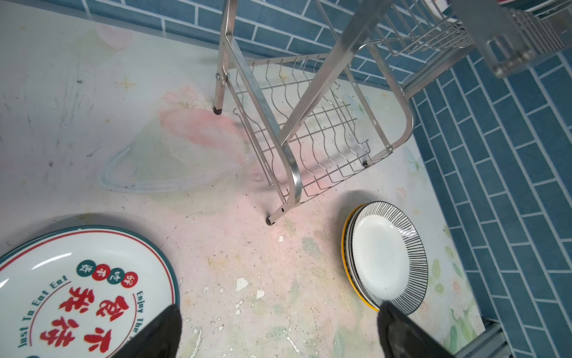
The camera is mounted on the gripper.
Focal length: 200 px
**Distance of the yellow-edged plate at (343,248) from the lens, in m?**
0.374

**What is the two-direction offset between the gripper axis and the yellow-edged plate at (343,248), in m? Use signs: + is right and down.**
[0.119, 0.169]

